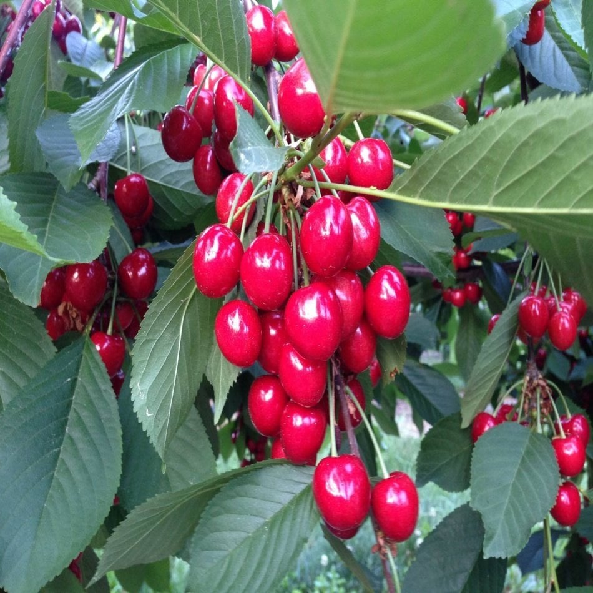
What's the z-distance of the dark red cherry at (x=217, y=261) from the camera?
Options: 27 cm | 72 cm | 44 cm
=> 27 cm
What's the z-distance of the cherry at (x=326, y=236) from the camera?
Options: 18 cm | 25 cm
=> 25 cm
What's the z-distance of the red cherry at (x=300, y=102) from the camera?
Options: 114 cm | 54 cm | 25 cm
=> 25 cm
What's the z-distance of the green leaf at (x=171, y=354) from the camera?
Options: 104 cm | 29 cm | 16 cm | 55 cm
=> 29 cm
